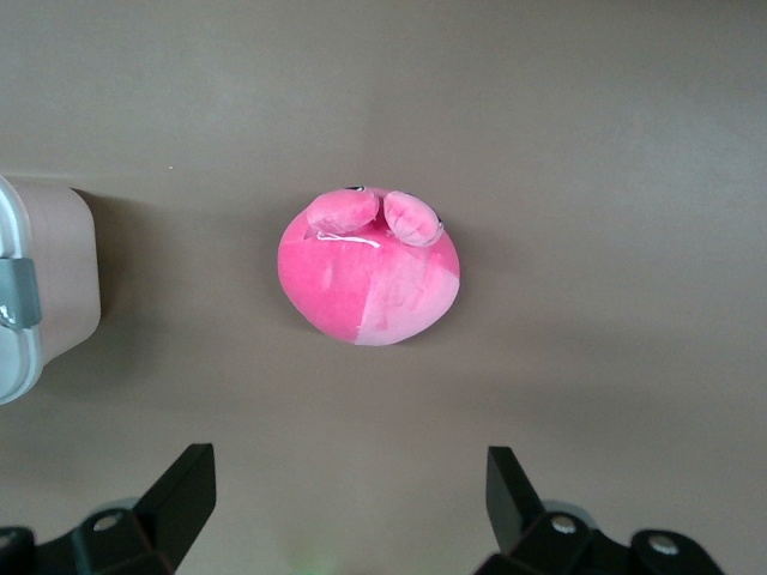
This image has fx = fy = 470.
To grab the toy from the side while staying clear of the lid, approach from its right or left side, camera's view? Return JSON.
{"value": "right"}
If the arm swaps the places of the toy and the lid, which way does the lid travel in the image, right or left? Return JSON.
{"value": "right"}
